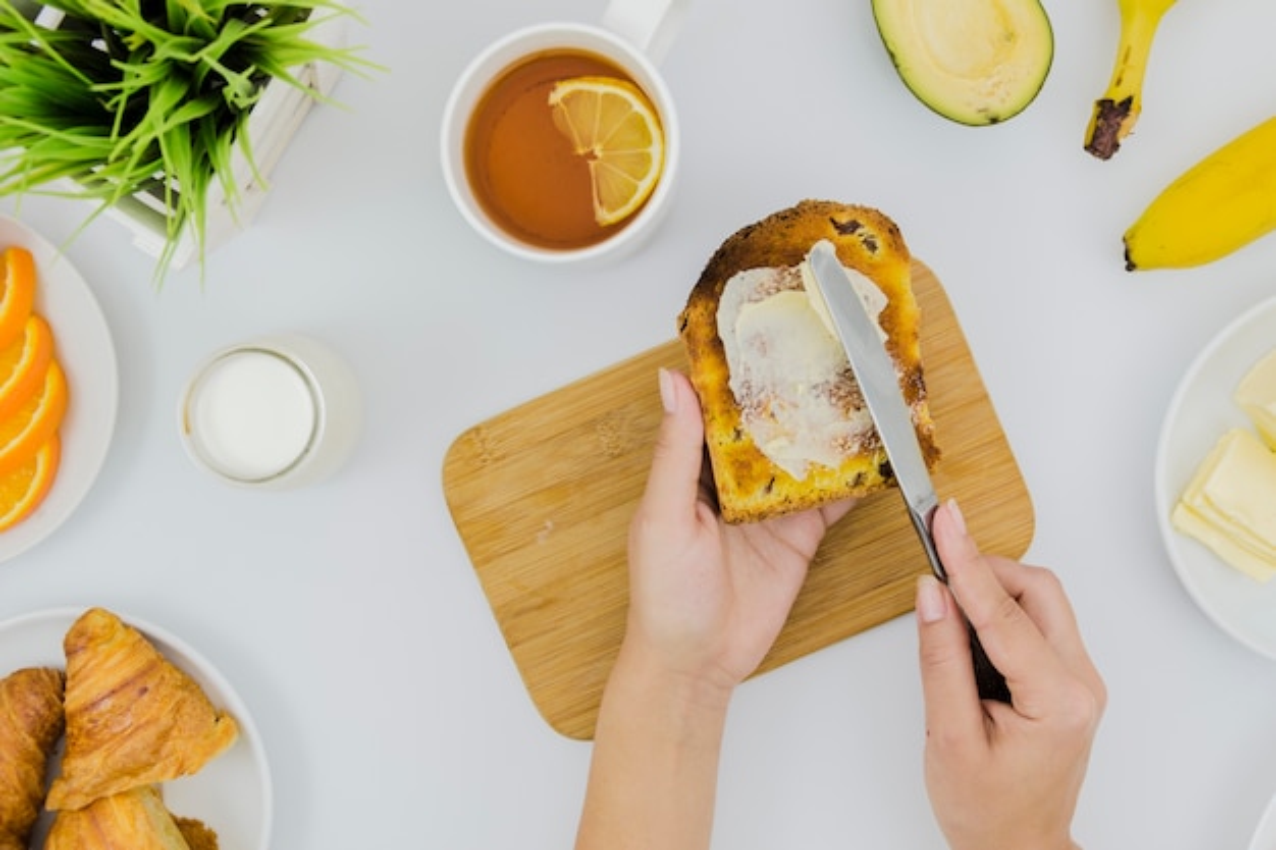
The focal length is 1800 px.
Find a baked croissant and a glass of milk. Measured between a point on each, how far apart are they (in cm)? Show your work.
Baked croissant: pixel (129, 714), depth ≈ 73.7 cm
Glass of milk: pixel (272, 412), depth ≈ 73.7 cm
Offset across the image ≈ 13.6 cm
Depth offset = 73.7 − 73.7 = 0.0 cm
Total distance = √(offset across the image² + depth offset²) = √(13.6² + 0.0²) = 13.6 cm
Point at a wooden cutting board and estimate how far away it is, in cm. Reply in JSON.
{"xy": [598, 477], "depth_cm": 76.4}
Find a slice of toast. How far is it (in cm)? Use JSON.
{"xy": [798, 363], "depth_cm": 69.0}
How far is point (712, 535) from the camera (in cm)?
71.9
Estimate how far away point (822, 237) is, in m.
0.702
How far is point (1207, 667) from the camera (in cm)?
77.4
